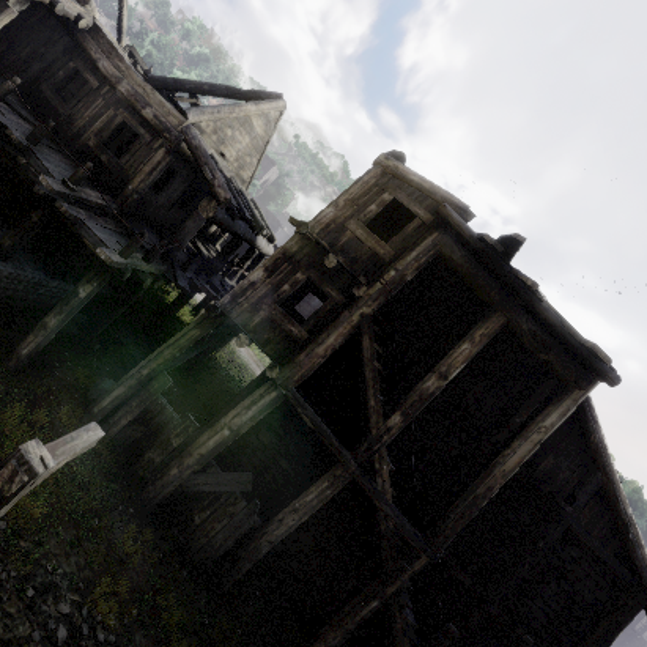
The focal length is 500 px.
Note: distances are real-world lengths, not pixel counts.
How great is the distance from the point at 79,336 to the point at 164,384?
10.3 feet

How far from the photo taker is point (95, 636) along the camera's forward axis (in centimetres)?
888

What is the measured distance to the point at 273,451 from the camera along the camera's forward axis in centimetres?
1402

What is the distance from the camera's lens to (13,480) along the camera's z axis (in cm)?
390

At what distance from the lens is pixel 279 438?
1402 centimetres

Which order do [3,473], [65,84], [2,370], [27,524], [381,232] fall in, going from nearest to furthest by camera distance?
[3,473]
[27,524]
[2,370]
[65,84]
[381,232]

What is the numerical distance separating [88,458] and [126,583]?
2.65 metres

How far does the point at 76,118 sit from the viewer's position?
13.0 metres

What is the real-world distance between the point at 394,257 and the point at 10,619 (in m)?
9.90

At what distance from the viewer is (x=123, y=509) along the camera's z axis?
1107 cm

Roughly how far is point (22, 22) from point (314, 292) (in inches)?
547

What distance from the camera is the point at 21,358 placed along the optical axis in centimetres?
1069

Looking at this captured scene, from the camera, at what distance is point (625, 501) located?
562 inches

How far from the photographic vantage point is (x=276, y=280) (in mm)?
12010

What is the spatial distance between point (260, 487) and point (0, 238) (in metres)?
9.39

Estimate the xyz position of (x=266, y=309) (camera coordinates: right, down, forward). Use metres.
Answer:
(-1.38, -0.39, 11.89)

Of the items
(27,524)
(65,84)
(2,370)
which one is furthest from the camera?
(65,84)

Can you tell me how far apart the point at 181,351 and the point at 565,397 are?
867 cm

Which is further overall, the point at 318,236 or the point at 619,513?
the point at 619,513

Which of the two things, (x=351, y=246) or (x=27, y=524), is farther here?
(x=351, y=246)

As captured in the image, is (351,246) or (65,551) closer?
(65,551)

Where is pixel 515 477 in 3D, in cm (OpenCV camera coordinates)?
(479, 379, 1430)

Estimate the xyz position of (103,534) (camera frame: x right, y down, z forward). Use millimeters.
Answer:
(-4353, 4056, 10033)
